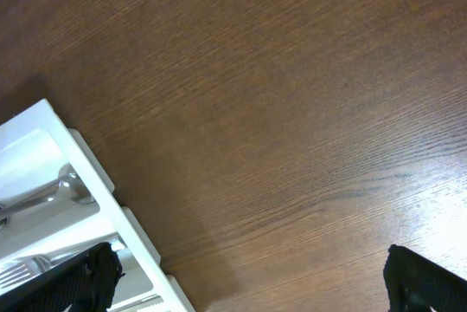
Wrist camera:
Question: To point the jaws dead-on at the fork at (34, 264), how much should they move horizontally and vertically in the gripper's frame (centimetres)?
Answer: Left 29.8 cm and down 22.4 cm.

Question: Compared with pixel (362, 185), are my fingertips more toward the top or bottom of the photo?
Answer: Bottom.

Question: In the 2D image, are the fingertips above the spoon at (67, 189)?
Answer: No.

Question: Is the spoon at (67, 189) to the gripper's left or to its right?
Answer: Left.

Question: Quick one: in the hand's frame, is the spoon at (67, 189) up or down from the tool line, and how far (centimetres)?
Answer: Down 11.2 cm.

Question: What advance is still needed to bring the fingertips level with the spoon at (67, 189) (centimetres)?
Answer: 22.4 cm.

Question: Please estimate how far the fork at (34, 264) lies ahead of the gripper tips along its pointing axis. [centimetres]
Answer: 21.0 cm.

